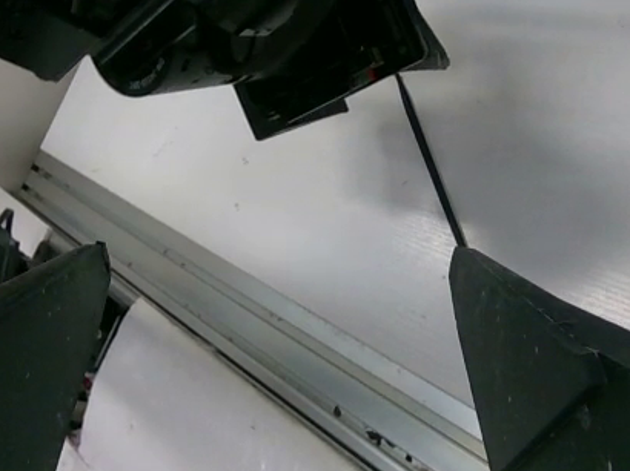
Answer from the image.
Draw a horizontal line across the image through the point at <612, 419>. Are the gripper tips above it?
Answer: Yep.
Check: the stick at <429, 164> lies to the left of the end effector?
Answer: nope
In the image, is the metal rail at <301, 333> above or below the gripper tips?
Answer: In the image, the metal rail at <301, 333> is below the gripper tips.
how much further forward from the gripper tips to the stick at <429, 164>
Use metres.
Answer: Estimated 0.188 metres.
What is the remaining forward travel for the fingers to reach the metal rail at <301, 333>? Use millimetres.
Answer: Something like 116 millimetres.
